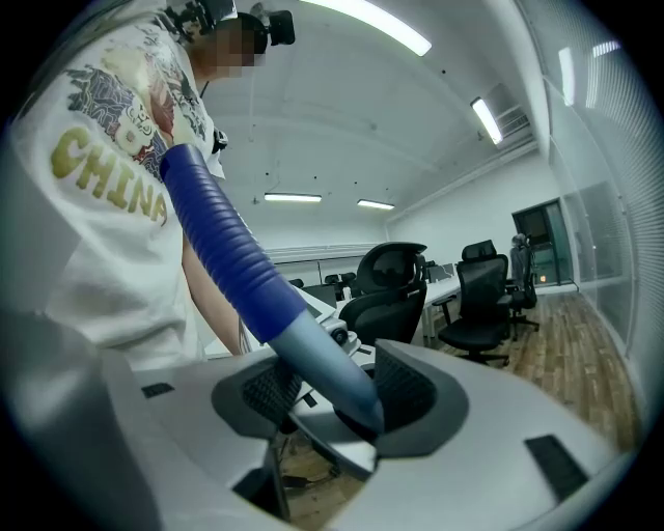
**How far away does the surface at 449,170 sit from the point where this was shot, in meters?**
3.178

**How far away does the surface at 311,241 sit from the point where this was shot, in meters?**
4.390

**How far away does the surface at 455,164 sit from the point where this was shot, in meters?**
2.987

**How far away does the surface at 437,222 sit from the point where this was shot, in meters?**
3.893

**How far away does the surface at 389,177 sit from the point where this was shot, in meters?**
3.709

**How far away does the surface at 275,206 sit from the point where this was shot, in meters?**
3.998

